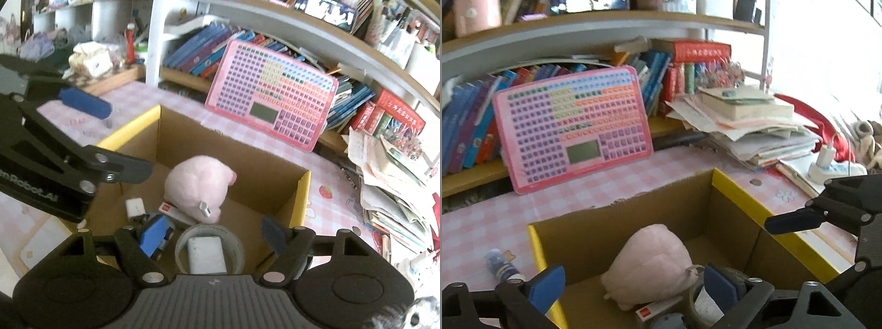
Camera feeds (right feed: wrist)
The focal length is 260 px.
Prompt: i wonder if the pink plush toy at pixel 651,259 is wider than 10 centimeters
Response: nope

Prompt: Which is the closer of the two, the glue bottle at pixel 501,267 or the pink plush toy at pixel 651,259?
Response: the pink plush toy

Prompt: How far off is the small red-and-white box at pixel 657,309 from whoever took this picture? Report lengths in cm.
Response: 26.4 centimeters

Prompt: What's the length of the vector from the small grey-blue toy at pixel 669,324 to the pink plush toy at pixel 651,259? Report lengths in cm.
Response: 6.7 centimeters

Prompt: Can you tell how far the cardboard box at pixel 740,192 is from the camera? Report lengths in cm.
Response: 29.2 centimeters

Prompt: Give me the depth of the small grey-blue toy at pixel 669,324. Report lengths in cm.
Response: 23.4 centimeters

